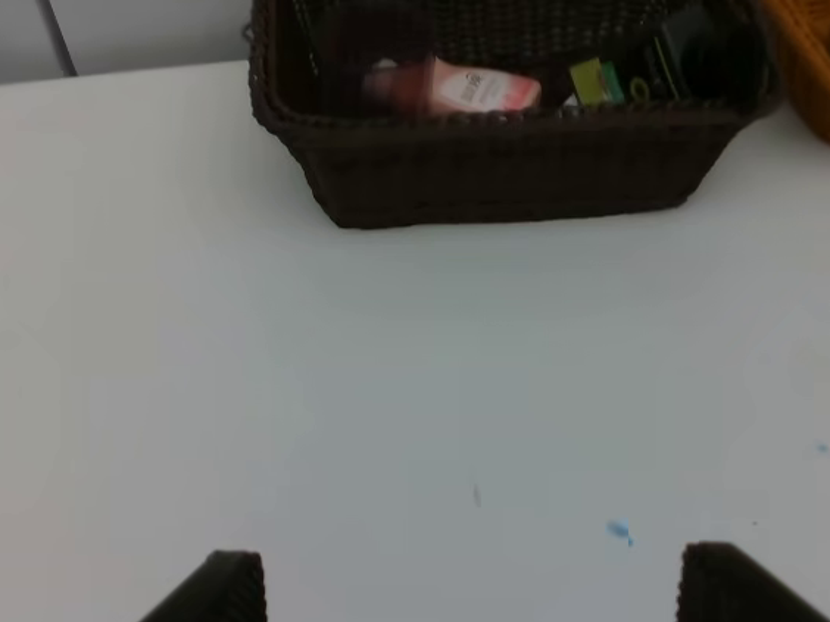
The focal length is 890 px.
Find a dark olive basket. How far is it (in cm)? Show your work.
Position in the image: (506, 161)
Opposite edges: (253, 114), (764, 114)
Size in pixels = 764 - 253 = 511 px
Real size ≈ 27.3 cm
Depth = focal length · real size / size in pixels = 890 · 27.3 / 511 = 47.5 cm
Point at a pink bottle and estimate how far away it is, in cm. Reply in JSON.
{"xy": [449, 87], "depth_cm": 58.0}
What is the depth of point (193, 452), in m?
0.470
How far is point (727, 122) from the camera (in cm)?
48.3
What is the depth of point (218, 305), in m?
0.525
